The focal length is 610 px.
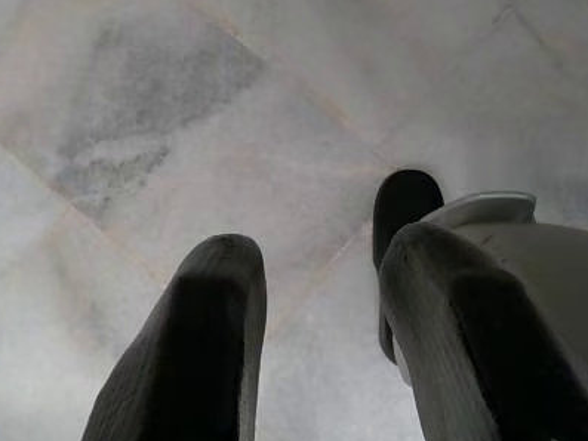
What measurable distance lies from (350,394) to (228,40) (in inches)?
15.65

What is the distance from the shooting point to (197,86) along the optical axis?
0.645m

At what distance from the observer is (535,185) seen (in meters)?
0.618

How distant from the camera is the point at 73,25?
65.4cm

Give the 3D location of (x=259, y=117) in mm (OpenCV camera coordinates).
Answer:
(-36, -109, 640)

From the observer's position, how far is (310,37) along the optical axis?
2.067 feet

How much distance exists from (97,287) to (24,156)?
0.168 metres

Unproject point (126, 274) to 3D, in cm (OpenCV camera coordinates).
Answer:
(-18.5, 6.0, 66.8)

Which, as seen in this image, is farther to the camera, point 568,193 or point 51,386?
point 51,386

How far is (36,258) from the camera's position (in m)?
0.678

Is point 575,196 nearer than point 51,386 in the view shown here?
Yes

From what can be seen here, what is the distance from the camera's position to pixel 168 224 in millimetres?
659

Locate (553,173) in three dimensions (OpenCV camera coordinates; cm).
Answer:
(26.2, -4.7, 61.6)

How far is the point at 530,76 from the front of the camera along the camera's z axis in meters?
0.612

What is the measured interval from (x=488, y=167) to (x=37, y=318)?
0.519 meters

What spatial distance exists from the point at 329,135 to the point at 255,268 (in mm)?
555

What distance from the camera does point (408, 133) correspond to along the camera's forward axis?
626 mm

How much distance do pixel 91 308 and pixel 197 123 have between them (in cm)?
23.9

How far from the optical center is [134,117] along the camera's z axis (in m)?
0.654
